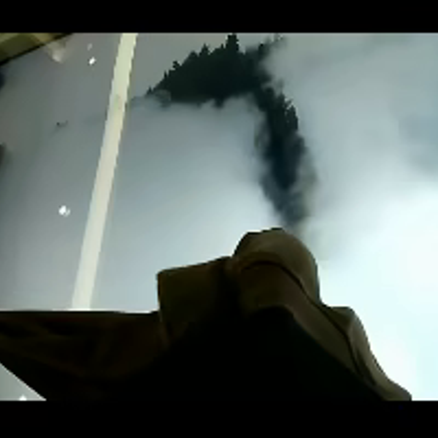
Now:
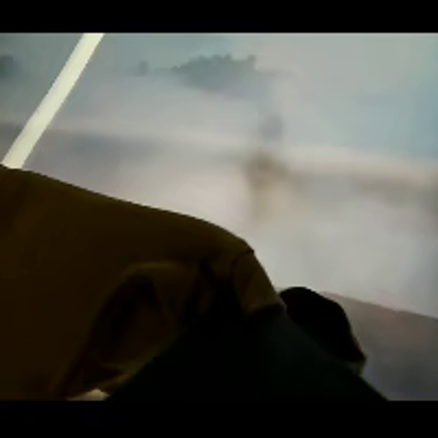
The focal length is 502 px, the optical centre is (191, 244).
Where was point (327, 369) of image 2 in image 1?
on the gripper
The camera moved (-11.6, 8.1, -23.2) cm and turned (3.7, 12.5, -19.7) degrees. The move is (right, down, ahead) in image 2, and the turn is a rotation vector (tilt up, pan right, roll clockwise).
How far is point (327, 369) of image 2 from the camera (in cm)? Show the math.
Match in image 1: it moves with the camera, so can't triangulate
Depth ≈ 11.1 cm
